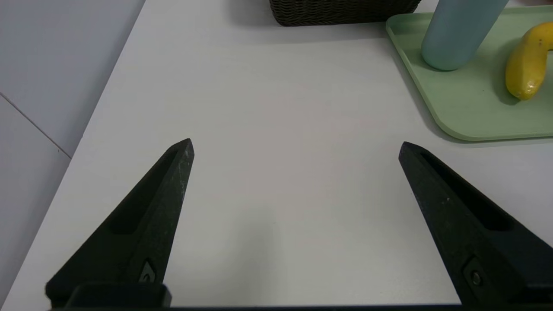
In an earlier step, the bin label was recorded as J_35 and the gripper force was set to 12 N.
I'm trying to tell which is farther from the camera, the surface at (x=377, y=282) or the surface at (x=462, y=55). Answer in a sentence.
That's the surface at (x=462, y=55).
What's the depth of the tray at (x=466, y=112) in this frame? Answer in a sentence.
I'd estimate 33.6 cm.
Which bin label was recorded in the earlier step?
The recorded bin label was J_35.
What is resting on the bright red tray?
The tray is green, not red.
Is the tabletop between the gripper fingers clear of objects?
Yes, the tabletop between the gripper fingers is clear.
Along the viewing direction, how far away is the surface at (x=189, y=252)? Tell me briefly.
25.2 cm from the camera.
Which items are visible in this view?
Gripper fingers, a table, a dark container, a tray, a blue-grey object and a yellow object.
